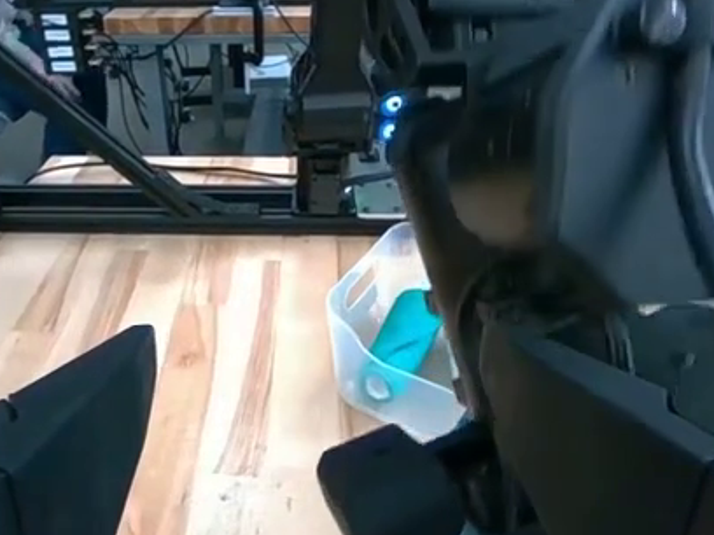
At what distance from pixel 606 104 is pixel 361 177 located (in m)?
0.464

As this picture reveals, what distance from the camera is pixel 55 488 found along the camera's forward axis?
0.062 meters

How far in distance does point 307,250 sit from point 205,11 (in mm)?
1107

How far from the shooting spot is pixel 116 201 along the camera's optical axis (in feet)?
1.900

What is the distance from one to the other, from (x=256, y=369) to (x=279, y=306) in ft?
0.253

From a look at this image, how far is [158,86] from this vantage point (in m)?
1.523

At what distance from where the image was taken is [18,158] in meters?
0.625

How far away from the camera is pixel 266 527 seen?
0.325 m

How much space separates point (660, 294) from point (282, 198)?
0.490m

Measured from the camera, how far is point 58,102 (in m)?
0.480

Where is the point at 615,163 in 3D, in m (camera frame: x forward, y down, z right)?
(0.137, -0.024, 0.058)

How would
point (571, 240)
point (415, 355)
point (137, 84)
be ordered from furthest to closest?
1. point (137, 84)
2. point (415, 355)
3. point (571, 240)

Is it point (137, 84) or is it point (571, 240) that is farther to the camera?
point (137, 84)

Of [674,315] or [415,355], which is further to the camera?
[415,355]

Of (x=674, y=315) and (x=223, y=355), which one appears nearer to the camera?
(x=674, y=315)

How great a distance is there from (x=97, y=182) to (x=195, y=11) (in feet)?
3.185

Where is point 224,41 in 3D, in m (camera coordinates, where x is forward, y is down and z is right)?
(1.422, -0.585, -0.342)

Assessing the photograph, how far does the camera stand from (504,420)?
0.339 feet

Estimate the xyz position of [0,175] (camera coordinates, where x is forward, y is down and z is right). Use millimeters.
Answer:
(599, -105, -408)

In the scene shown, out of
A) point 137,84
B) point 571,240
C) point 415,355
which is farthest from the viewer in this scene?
point 137,84

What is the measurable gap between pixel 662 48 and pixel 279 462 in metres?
0.308

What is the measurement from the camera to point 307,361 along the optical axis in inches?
17.23

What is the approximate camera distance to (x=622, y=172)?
137mm
